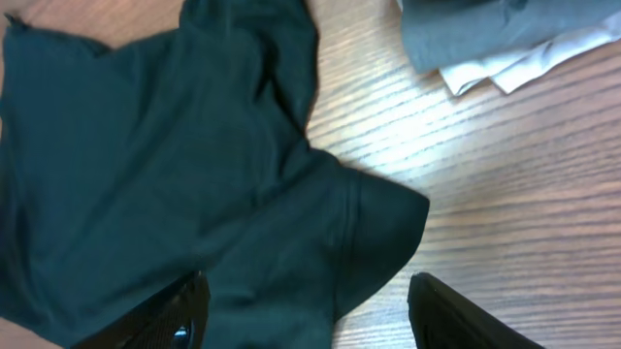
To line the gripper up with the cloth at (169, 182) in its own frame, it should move 14.7 cm to the left and 7.6 cm down.
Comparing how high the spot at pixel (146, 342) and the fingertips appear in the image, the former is lower.
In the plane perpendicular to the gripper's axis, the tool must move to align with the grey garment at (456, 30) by 8.2 cm to the right and 7.1 cm up.
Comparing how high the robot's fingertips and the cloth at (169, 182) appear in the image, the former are lower.
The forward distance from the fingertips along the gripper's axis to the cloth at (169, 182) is 22.4 cm.
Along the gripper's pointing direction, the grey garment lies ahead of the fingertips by 12.0 cm.
